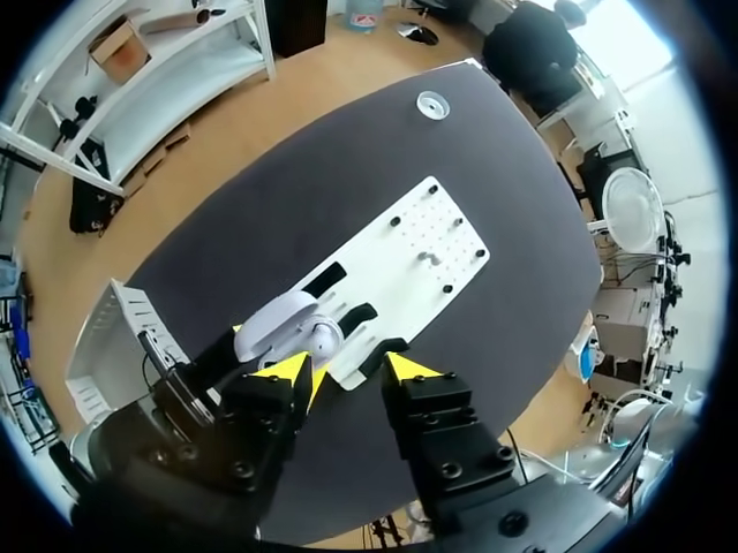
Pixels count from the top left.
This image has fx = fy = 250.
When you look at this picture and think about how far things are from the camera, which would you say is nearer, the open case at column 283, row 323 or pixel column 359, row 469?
the open case at column 283, row 323
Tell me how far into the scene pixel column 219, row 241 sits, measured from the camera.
29.8 cm
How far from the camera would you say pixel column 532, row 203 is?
37.4 cm
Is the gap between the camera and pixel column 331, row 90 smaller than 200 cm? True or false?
true
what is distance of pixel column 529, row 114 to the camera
126.5 cm
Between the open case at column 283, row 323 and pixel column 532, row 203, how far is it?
49.2 cm
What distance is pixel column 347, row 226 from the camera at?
32.2 cm
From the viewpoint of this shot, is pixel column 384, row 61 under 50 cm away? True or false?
false
